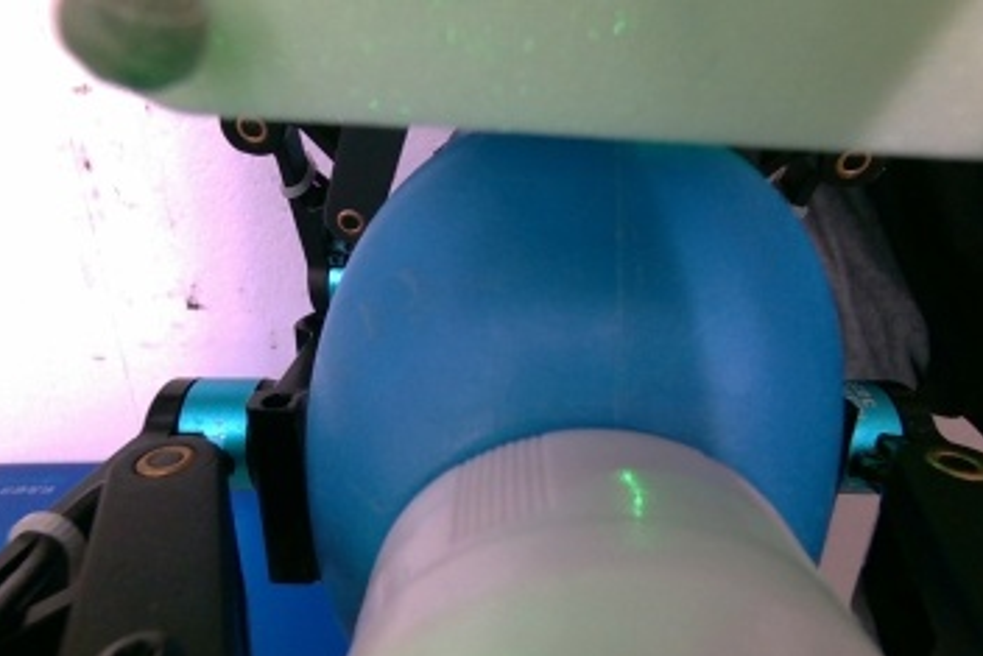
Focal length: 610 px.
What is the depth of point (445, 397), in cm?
7.6
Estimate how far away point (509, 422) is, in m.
0.07
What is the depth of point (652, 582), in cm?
5.1
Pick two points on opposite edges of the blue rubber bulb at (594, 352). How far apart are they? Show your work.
Real size: about 7.3 cm
Edges: (311, 395), (833, 317)
Apparent size = sqrt((833 - 311)^2 + (395 - 317)^2) = 528 px
